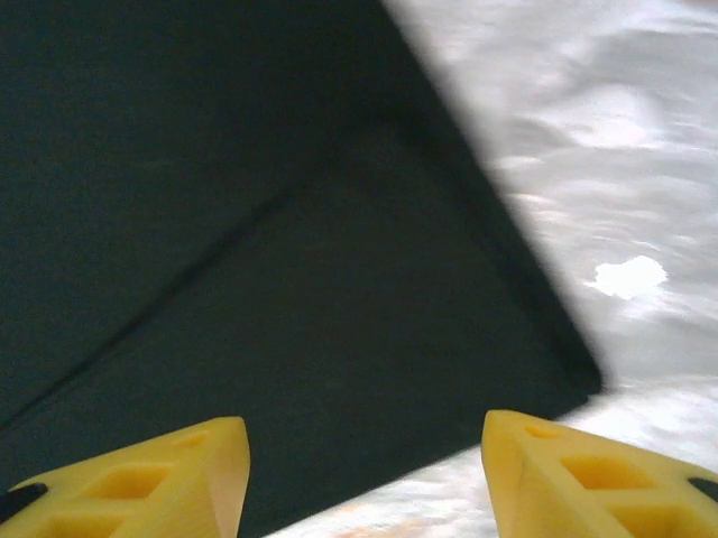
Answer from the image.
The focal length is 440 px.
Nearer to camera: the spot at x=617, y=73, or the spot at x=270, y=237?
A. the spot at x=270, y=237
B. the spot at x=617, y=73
B
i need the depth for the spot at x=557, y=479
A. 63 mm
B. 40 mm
A
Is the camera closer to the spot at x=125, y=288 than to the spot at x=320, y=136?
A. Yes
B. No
B
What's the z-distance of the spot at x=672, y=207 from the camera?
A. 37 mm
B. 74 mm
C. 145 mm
C
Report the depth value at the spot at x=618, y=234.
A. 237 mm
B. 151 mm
B
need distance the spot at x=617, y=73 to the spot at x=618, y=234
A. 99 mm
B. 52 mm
B
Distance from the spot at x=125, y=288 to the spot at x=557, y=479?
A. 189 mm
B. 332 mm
A
